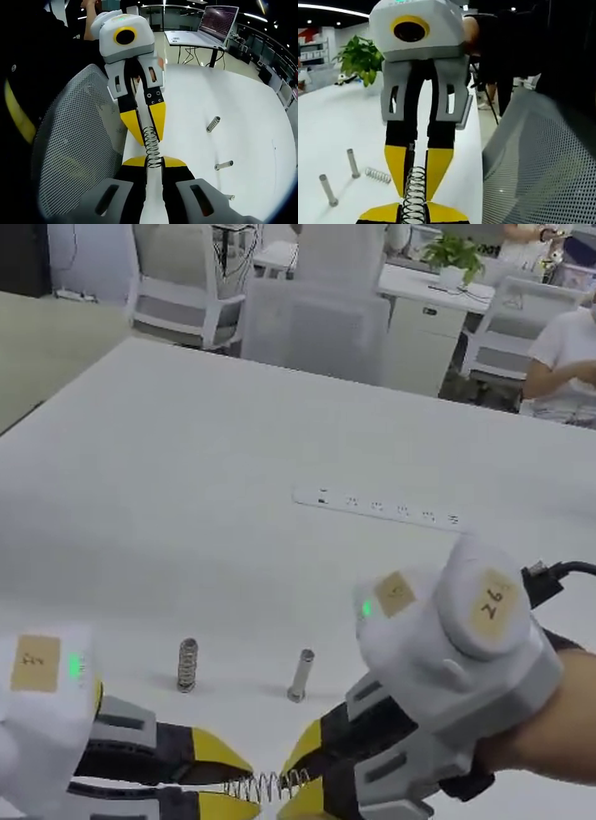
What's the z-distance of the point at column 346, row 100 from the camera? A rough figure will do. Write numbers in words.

seventy-six centimetres

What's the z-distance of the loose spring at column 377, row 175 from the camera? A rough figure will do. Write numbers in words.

twenty-seven centimetres

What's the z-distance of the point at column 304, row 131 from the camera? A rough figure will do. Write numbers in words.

forty-one centimetres

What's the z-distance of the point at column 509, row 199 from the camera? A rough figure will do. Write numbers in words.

twenty-one centimetres

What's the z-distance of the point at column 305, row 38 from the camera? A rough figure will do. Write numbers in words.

four hundred six centimetres

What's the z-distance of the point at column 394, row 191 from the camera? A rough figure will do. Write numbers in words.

twenty-five centimetres

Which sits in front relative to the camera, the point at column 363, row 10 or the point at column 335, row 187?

the point at column 335, row 187

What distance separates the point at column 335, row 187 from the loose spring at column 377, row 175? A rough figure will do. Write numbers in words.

eight centimetres

